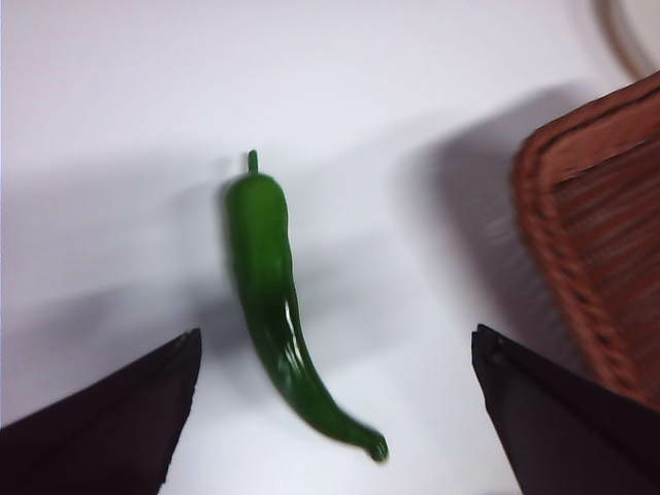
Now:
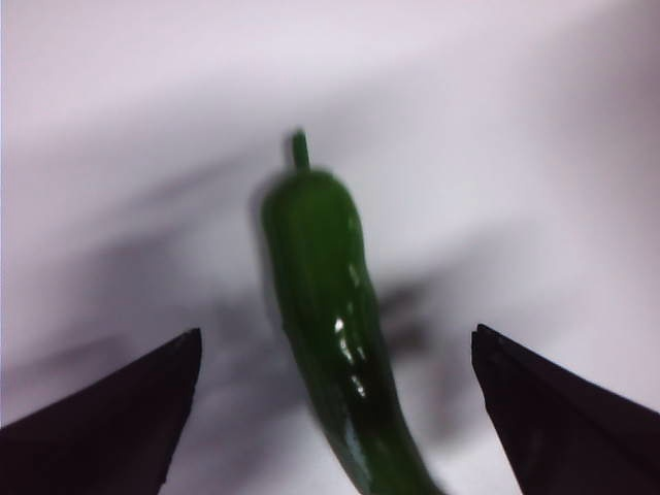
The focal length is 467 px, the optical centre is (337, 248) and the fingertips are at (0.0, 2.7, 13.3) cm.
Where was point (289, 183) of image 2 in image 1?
[244, 178]
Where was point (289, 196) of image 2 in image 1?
[247, 189]
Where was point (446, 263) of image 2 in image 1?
[339, 252]
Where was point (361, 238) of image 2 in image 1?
[286, 217]
